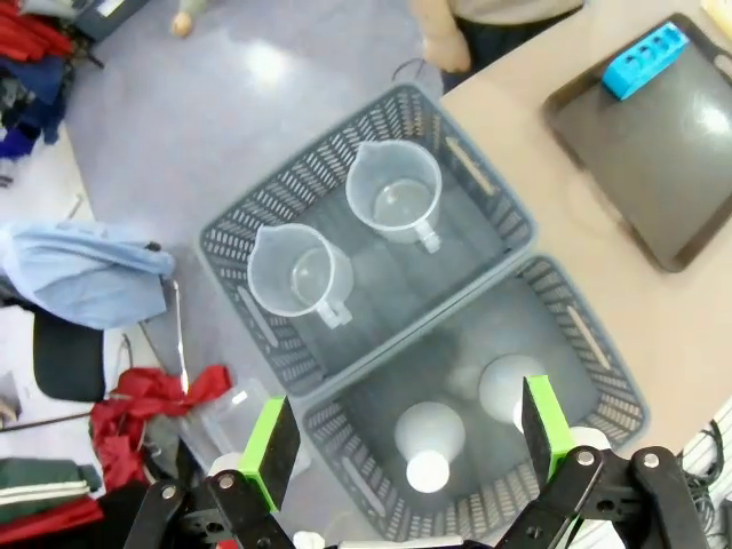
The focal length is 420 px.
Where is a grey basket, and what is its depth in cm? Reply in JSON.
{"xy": [405, 285], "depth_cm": 51.2}
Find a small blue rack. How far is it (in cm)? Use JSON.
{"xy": [652, 54], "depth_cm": 42.4}
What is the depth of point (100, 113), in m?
1.806
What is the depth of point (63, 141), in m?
1.855
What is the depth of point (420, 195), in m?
0.514
